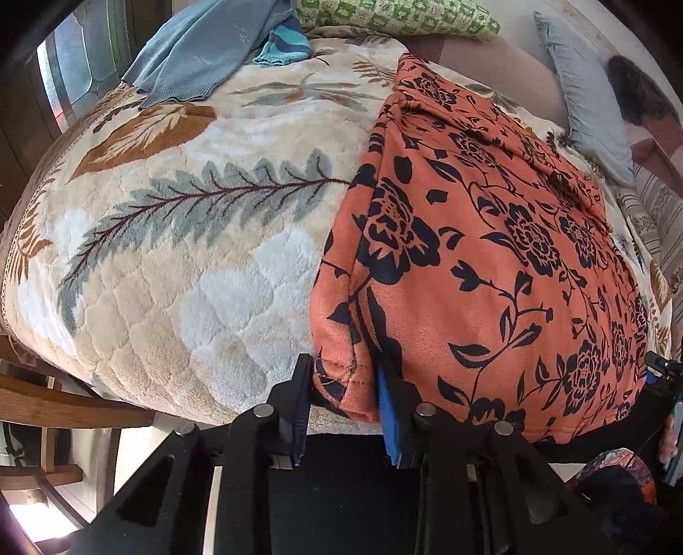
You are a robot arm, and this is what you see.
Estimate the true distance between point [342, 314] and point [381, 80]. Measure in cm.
I'd say 38.6cm.
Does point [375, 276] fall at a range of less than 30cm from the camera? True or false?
true
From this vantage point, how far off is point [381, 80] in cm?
It's about 29.7cm away.
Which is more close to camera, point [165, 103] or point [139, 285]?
I'd say point [139, 285].
